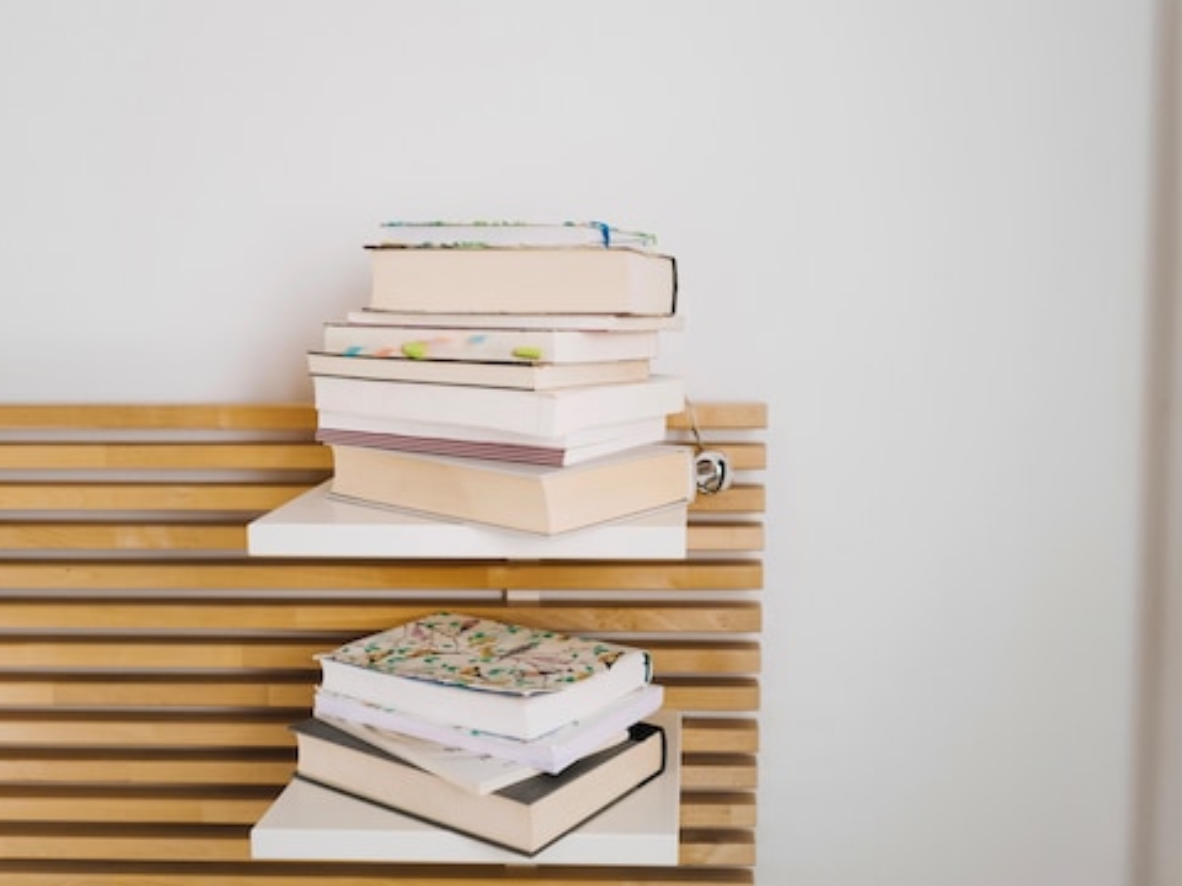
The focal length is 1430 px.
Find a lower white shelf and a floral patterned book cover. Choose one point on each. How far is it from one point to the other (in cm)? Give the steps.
Lower white shelf: pixel (434, 845), depth ≈ 88.2 cm
Floral patterned book cover: pixel (483, 655), depth ≈ 95.7 cm
Difference across the image ≈ 10.5 cm
Depth difference = 95.7 - 88.2 = 7.5 cm
Distance = √(difference across the image² + depth difference²) = √(10.5² + 7.5²) = 12.9 cm
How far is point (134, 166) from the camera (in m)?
1.11
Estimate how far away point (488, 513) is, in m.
0.86
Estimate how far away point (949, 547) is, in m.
1.13
